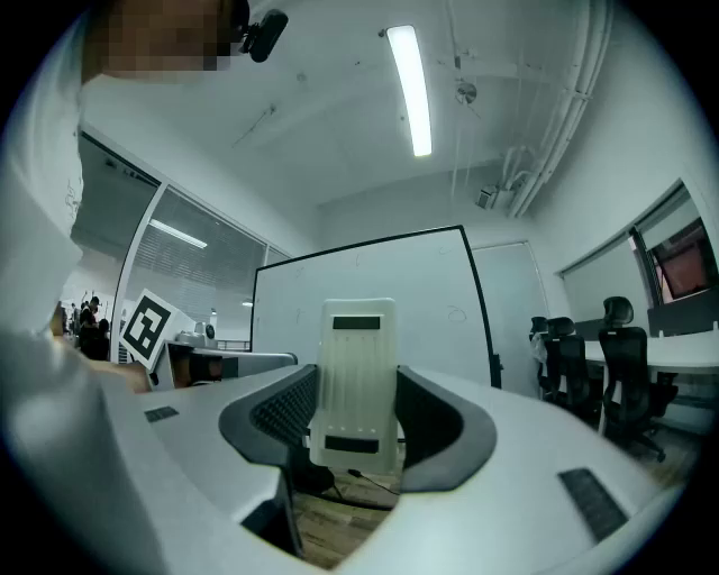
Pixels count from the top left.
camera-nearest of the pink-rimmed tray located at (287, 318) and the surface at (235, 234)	Not visible.
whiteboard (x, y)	(371, 282)
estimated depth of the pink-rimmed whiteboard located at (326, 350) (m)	Pink-rimmed whiteboard not visible.
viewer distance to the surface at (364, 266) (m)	0.80
